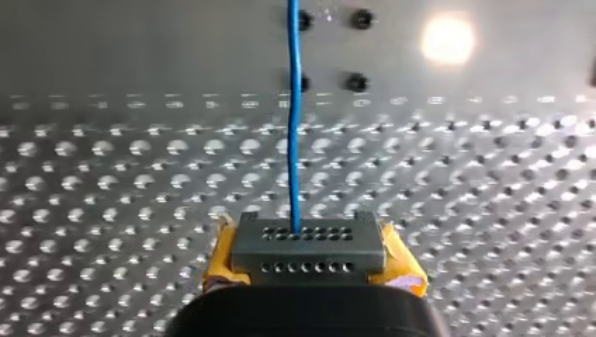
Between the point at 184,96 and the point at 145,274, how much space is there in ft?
0.377

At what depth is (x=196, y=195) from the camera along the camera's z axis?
0.245 meters

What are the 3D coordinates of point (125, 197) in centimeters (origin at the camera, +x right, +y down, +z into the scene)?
(-10.0, 1.0, 24.3)

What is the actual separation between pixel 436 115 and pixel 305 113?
0.072m

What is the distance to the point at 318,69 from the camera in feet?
0.723

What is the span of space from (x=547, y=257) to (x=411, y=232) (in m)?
0.091

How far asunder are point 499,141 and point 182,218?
7.38 inches

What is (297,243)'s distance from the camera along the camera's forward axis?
115mm

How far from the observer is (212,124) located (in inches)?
9.03

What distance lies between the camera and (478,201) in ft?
0.827

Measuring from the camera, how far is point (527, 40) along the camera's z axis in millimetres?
219

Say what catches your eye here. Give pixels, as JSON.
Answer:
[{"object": "cable", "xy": [294, 106]}]

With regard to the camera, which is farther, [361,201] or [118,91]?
[361,201]

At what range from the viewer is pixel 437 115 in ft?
0.762

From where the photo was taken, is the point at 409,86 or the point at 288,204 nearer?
the point at 409,86

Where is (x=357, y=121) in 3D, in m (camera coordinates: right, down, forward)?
(0.032, -0.032, 0.232)

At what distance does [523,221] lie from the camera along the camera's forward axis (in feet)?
0.847

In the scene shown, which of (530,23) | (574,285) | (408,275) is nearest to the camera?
(408,275)
